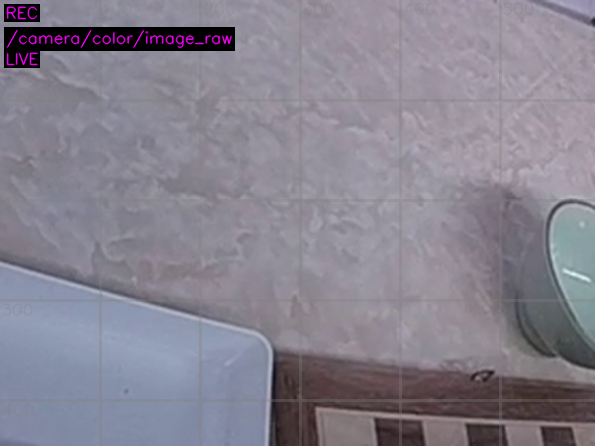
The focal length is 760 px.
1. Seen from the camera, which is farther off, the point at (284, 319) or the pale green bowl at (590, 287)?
The pale green bowl at (590, 287)
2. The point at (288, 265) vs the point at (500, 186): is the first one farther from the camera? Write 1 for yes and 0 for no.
0
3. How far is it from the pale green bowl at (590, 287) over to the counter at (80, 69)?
366 mm
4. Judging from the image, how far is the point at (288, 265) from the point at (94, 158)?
120 mm
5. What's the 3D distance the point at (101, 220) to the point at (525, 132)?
397 mm
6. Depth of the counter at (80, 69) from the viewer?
407 mm
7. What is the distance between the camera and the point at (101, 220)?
366 mm
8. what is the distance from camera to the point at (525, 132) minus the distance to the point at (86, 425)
317 mm
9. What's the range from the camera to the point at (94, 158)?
382 mm
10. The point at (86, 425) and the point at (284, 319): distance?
126 mm
